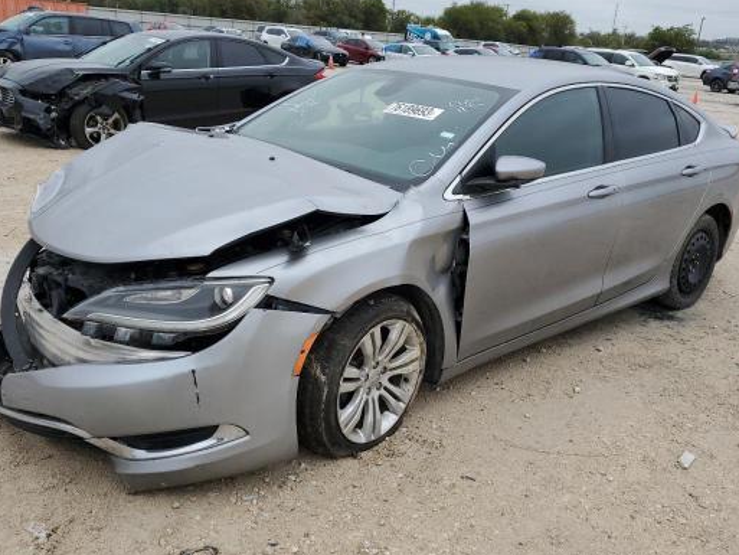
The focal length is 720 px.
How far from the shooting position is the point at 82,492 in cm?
275

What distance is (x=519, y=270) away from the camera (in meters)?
3.46

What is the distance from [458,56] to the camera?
4422mm

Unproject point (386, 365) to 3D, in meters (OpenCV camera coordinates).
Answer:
(0.07, 0.37, 3.05)

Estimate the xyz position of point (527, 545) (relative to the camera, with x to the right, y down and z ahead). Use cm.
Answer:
(58, 99, 266)

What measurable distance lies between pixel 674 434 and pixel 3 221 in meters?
5.24

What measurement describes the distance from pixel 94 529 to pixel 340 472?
3.11 feet

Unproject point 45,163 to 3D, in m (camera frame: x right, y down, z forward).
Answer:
(-3.63, -1.28, 8.13)

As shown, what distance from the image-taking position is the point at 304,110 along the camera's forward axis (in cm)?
404

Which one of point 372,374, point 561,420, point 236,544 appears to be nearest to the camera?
point 236,544

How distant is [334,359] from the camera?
2795 millimetres

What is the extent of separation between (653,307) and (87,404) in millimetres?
3945

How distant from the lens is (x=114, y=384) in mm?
2442

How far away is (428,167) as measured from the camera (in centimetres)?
327

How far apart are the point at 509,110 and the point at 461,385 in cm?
143

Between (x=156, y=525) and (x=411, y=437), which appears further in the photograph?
(x=411, y=437)

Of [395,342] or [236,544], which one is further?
[395,342]

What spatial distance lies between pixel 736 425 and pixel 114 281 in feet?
9.97

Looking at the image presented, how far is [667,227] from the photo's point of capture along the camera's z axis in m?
4.41

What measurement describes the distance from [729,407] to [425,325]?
1.82m

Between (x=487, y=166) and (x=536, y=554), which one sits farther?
(x=487, y=166)

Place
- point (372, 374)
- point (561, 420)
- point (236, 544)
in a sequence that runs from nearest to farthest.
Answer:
point (236, 544)
point (372, 374)
point (561, 420)

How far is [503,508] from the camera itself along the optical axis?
2.86 meters
